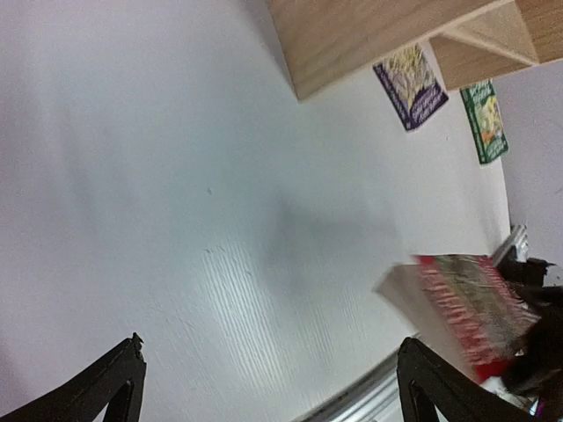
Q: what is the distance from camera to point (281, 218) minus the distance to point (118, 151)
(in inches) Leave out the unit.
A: 3.1
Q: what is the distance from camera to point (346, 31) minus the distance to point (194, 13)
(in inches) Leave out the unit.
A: -1.9
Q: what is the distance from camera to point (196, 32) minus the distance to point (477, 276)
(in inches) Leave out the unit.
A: 1.8
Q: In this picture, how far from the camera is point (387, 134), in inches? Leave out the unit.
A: 16.9
